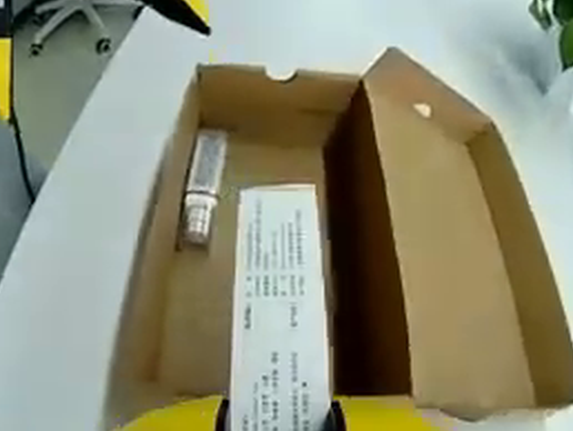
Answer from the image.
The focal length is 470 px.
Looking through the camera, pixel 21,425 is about 0.268 metres away.
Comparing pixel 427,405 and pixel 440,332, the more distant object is pixel 440,332.
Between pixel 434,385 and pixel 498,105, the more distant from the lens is pixel 498,105.
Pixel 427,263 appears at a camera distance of 0.303 metres.
